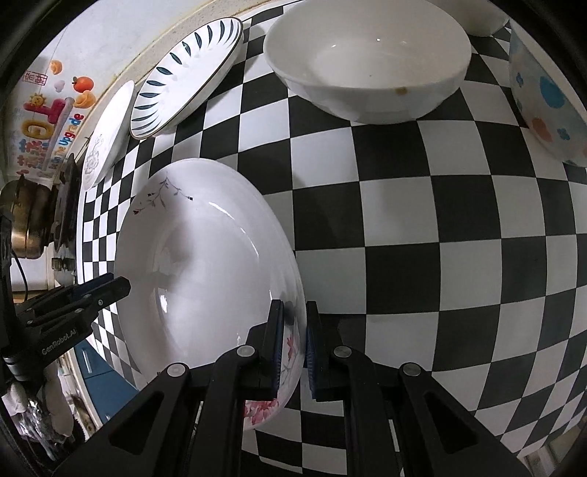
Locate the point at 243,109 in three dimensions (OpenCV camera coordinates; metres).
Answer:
(-0.042, -0.117, 0.159)

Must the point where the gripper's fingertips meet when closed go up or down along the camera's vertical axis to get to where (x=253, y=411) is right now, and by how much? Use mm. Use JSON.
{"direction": "down", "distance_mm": 66}

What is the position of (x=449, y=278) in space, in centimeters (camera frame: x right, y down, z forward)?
(8.7, 1.6, 10.5)

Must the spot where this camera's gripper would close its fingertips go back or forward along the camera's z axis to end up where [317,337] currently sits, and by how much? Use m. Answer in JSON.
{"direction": "back", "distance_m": 0.042}

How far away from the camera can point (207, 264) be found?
0.16 metres

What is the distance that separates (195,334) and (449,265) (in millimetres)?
191

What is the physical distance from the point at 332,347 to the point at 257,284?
0.244 ft

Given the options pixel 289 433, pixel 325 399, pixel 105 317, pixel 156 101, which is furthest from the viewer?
pixel 105 317

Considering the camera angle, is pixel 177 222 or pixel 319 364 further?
pixel 177 222

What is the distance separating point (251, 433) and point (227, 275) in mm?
148

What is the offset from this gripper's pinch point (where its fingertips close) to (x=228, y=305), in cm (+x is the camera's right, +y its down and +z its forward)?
(-4.7, 0.3, 2.5)

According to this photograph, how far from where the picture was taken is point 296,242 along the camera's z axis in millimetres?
140

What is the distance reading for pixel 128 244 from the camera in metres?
0.17

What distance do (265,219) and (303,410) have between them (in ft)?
0.44

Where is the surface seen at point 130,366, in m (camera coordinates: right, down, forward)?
(-0.237, 0.170, 0.234)

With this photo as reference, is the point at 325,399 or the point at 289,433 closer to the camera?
the point at 325,399

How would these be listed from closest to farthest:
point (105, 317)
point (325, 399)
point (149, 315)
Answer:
1. point (325, 399)
2. point (149, 315)
3. point (105, 317)

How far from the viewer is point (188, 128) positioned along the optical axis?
0.604ft

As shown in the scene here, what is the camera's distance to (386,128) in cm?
11.8

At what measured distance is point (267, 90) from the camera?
0.495 feet

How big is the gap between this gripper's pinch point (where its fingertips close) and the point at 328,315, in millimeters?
20

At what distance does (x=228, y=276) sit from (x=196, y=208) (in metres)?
0.06

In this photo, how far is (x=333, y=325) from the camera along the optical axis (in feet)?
0.42

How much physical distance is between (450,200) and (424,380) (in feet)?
0.32

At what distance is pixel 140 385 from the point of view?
8.86 inches

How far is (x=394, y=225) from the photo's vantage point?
4.62 inches

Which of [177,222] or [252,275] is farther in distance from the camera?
[177,222]
